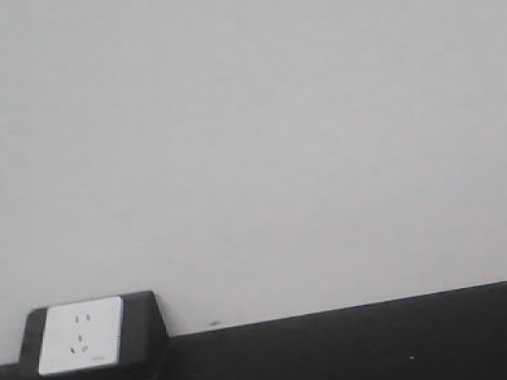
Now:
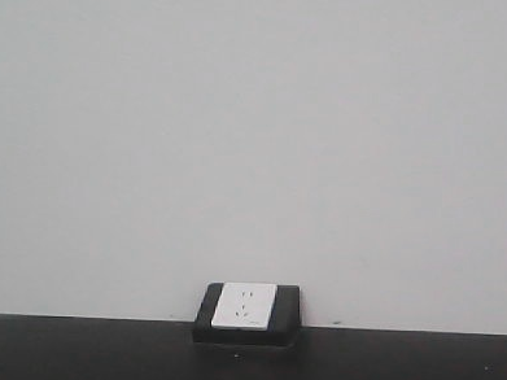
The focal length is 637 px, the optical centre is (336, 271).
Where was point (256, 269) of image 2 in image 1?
[87, 279]
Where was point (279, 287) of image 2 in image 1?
[125, 298]
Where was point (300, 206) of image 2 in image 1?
[123, 188]
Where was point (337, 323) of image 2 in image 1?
[216, 324]
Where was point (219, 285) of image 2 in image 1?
[42, 313]
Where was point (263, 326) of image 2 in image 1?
[112, 360]
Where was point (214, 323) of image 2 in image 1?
[43, 371]
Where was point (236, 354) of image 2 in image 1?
out of view
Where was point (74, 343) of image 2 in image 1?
out of view
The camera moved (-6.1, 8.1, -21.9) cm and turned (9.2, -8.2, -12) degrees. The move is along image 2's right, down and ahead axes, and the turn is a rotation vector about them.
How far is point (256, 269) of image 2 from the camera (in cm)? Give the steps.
Match in image 1: (87, 279)
Lens distortion: small
Corrected for the turn = (87, 279) rotated by (-9.2, 8.2, 12) degrees = (178, 338)
Disparity in x = 178 - 256 = -78 px
Pixels from centre = 178 - 336 = -158 px
Depth = (focal length * move right - pixels from centre * move ahead) / disparity = (637 * (-6.1) - (-158) * (-21.9)) / (-78) = (-3885.7 - 3460.2) / (-78) = -7345.9 / (-78) = 94.2 cm
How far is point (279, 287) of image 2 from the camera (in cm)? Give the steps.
Match in image 1: (125, 298)
Lens distortion: small
Corrected for the turn = (125, 298) rotated by (-9.2, 8.2, 12) degrees = (208, 364)
Disparity in y = 364 - 287 = 77 px
Pixels from centre = 364 - 271 = 93 px
Depth = (focal length * move down - pixels from centre * move ahead) / disparity = (637 * 8.1 - 93 * (-21.9)) / 77 = (5159.7 - (-2036.7)) / 77 = 7196.4 / 77 = 93.5 cm
